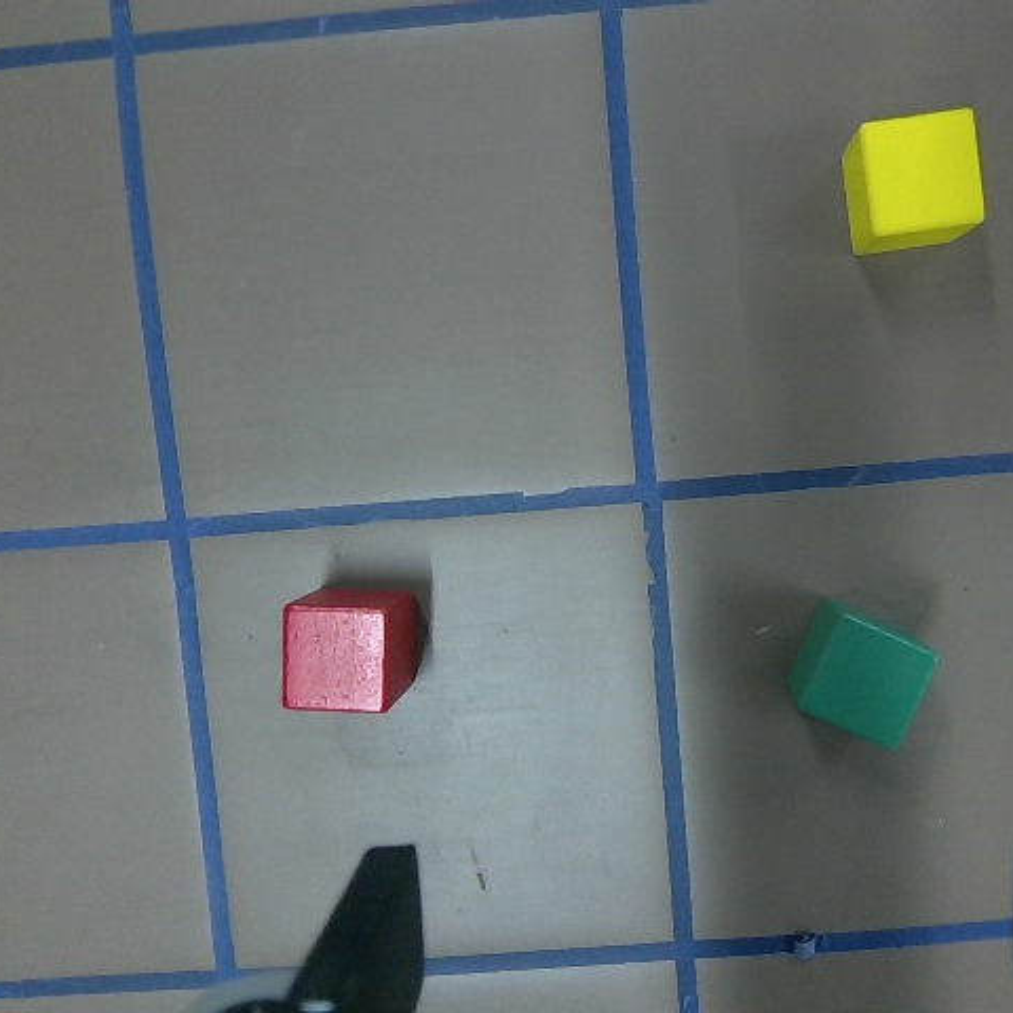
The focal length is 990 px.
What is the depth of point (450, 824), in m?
0.515
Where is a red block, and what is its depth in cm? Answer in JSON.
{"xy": [349, 638], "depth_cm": 45.7}
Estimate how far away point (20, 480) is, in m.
0.494
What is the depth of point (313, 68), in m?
0.465
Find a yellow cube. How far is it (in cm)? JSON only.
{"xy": [912, 167], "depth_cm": 43.1}
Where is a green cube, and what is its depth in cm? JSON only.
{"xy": [862, 676], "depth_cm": 44.9}
